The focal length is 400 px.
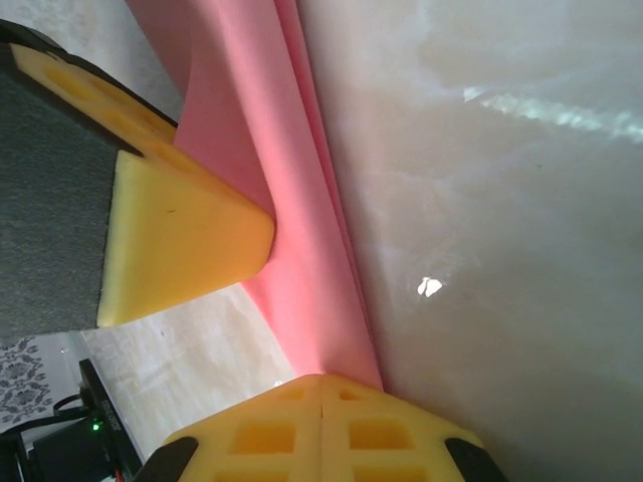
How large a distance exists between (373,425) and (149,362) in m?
0.199

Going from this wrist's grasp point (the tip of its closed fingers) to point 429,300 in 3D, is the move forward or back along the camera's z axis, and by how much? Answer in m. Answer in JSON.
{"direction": "back", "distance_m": 0.024}

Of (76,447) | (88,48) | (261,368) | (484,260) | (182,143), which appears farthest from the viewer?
(76,447)

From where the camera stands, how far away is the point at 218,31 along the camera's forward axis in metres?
0.079

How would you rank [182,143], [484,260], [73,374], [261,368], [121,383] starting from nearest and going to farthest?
[484,260], [182,143], [261,368], [121,383], [73,374]

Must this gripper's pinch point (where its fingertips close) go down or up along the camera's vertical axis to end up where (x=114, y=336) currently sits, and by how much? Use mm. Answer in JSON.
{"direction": "down", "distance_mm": 33}

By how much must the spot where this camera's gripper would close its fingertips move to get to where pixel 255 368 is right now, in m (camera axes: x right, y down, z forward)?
(-0.022, 0.005, 0.035)

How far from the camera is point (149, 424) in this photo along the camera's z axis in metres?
0.274

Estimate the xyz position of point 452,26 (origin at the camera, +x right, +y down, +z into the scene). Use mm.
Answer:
(18, -31, 55)

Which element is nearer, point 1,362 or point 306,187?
point 306,187

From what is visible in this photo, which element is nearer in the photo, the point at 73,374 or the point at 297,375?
the point at 297,375

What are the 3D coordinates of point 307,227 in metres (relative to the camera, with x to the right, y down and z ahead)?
(-0.003, -0.004, 0.080)

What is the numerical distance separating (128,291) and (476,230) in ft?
0.186

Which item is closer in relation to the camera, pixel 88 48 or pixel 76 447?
pixel 88 48

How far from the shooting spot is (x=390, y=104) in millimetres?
66

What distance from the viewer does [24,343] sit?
1.926 ft

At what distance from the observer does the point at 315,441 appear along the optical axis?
2.45 inches

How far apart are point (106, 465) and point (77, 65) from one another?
0.404m

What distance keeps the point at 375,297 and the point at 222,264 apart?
0.106 feet

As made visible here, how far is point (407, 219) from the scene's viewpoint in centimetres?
6.9

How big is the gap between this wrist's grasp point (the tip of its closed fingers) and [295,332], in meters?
0.016

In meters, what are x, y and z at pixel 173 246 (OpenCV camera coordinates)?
(-0.026, 0.000, 0.070)

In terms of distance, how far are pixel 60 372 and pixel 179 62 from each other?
2.243 feet

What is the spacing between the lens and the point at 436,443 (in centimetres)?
6.1

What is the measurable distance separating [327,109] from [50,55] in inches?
2.32

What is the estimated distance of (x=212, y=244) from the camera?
7.8 cm

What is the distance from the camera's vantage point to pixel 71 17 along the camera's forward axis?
0.613ft
